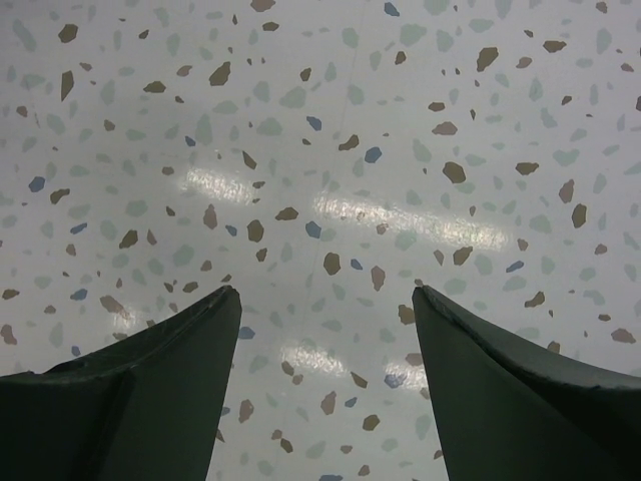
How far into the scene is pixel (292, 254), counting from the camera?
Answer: about 33.8 centimetres
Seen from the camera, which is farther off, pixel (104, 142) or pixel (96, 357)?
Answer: pixel (104, 142)
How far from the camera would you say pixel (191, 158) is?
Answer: about 34.0 centimetres
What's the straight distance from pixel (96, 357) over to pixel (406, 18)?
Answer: about 35.6 centimetres
